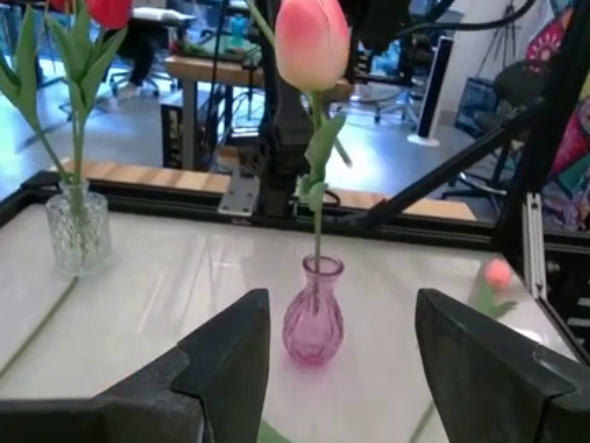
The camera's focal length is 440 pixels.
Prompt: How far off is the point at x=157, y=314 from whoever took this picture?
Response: 19 inches

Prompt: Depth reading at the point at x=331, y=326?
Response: 16 inches

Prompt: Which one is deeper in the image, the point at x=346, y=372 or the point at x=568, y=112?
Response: the point at x=568, y=112

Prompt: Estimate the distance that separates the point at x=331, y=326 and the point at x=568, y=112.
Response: 17 inches

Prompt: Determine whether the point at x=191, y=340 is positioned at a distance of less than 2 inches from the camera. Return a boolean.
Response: false

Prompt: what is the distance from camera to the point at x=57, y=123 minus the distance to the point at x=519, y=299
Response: 111 inches

